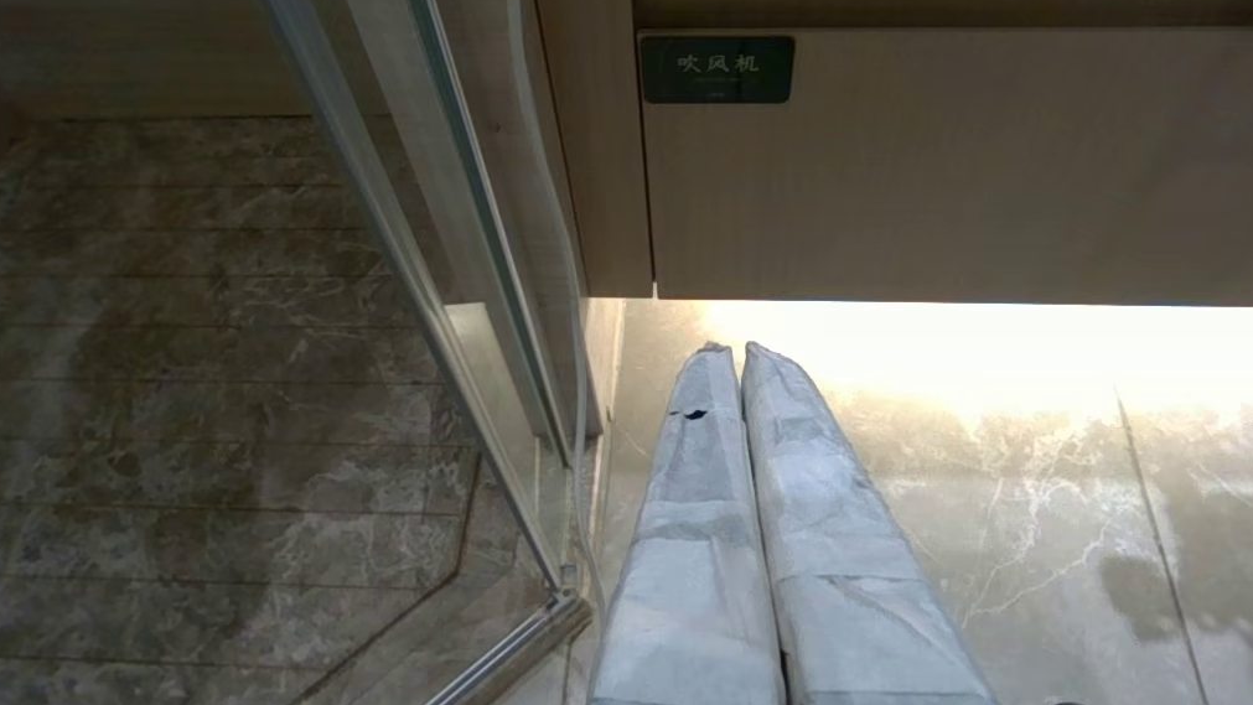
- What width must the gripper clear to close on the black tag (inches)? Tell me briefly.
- 1.7 in
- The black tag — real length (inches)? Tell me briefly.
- 4.0 in end to end.
